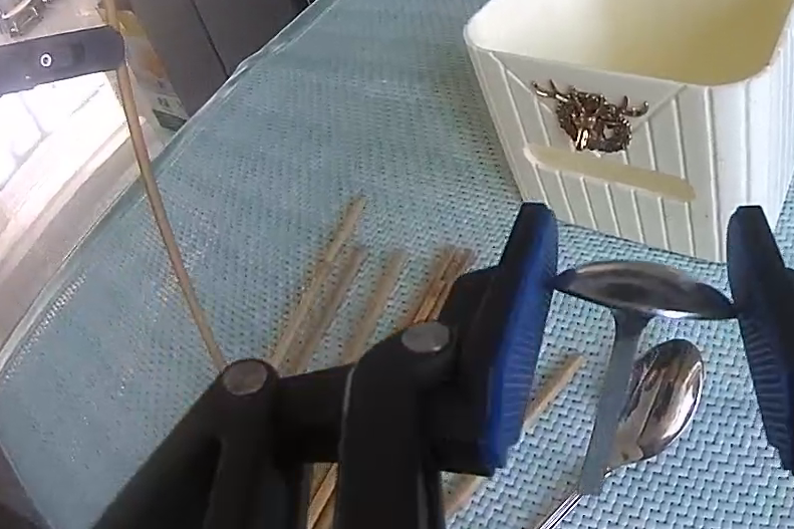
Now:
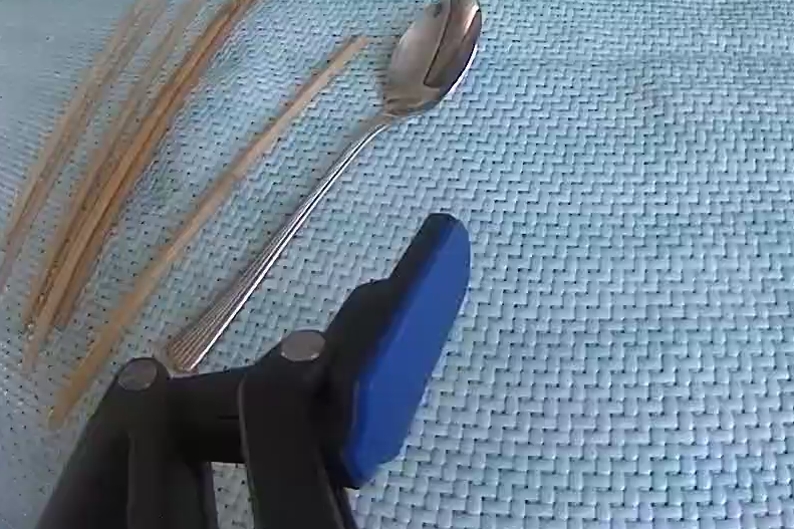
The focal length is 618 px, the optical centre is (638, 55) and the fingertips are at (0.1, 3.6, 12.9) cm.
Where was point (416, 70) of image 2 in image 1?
[635, 426]
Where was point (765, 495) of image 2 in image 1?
out of view
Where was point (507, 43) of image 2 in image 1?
[726, 379]
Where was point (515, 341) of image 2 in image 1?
out of view
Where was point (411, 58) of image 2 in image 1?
[630, 416]
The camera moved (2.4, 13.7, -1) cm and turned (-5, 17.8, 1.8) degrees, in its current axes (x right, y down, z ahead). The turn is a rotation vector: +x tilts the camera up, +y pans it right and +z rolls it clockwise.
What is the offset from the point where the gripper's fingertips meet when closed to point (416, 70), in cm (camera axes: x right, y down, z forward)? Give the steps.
Same point in image 1: (635, 426)
Lens distortion: too large to triangulate
Depth by eye ≈ 25.0 cm
Right of the camera ≈ -9.4 cm
Down from the camera ≈ 0.6 cm
From the fingertips = (right, down, depth) - fingertips = (-9.4, 0.6, 25.0) - (0.1, 3.6, 12.9) = (-9.5, -3.0, 12.1) cm
Is that point where the fingertips would close? no
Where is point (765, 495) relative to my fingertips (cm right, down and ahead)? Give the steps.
Same point in image 1: out of view, so can't triangulate
Depth by eye ≈ 14.0 cm
Right of the camera ≈ 3.6 cm
Down from the camera ≈ 12.5 cm
From the fingertips = (right, down, depth) - fingertips = (3.6, 12.5, 14.0) - (0.1, 3.6, 12.9) = (3.5, 8.9, 1.1) cm
Is that point where the fingertips would close? no
